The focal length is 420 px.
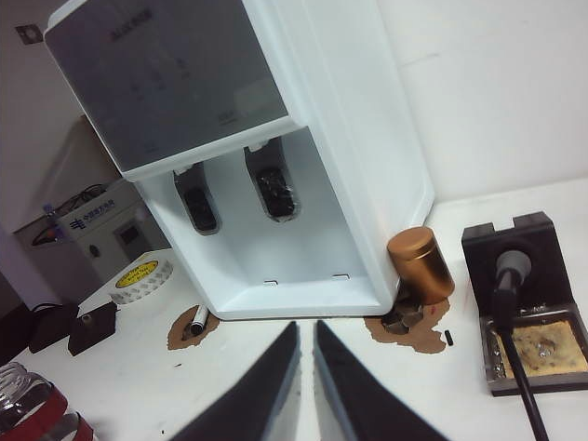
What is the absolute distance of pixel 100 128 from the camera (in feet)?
1.46

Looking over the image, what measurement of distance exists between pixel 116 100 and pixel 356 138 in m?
0.23

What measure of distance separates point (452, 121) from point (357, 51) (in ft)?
0.59

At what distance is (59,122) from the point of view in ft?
6.06

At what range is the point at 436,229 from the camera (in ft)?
1.75

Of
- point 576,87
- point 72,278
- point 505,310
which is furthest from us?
point 72,278

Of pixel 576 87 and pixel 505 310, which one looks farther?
pixel 576 87

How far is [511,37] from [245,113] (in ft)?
1.07

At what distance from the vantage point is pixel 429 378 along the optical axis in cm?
34.2

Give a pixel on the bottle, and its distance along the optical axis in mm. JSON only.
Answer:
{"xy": [37, 411], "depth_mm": 365}

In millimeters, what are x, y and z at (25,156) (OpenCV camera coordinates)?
(-1096, -260, 1746)

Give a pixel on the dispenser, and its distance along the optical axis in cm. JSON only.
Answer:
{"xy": [275, 138], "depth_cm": 39.0}

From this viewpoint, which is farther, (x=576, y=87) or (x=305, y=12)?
(x=576, y=87)

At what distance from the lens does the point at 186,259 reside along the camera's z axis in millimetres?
517

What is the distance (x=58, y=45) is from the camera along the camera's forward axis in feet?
1.33

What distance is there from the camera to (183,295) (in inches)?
26.43

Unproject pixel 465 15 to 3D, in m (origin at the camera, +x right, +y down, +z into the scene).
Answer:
(0.194, -0.232, 0.479)

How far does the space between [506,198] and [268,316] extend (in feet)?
1.09

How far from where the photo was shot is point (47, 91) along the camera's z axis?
5.951 ft
